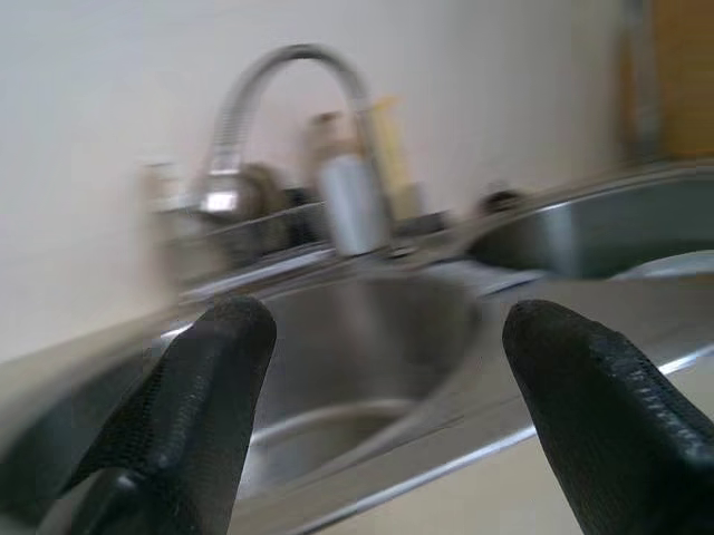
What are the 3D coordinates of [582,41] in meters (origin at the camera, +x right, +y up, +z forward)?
(0.402, 0.404, 0.811)

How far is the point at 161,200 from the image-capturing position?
0.539 metres

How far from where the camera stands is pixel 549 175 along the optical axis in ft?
2.614

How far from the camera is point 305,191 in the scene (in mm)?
605

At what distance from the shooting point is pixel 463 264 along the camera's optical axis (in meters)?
0.440

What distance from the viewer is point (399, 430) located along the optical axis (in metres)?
0.190

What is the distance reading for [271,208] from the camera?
546mm

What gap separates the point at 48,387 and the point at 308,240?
310mm

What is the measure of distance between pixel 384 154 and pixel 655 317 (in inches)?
17.10

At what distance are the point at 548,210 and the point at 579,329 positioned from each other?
60.5cm

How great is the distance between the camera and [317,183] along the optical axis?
59.5 cm

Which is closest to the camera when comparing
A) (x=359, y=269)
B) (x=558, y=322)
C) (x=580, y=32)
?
(x=558, y=322)

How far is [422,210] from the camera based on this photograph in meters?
0.676

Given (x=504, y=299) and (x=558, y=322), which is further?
(x=504, y=299)

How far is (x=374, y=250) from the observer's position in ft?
1.950

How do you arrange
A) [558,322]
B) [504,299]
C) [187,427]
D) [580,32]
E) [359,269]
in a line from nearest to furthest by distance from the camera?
[187,427] < [558,322] < [504,299] < [359,269] < [580,32]

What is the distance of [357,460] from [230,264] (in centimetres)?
42.3

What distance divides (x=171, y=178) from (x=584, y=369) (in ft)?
1.802

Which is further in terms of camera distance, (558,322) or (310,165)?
(310,165)

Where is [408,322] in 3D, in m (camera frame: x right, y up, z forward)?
(0.050, -0.059, 0.469)

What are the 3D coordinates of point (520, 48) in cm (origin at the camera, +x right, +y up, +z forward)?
(27.8, 37.8, 78.3)

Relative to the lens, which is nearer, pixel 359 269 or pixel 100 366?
pixel 100 366

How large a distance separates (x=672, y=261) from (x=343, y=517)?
22.76 inches
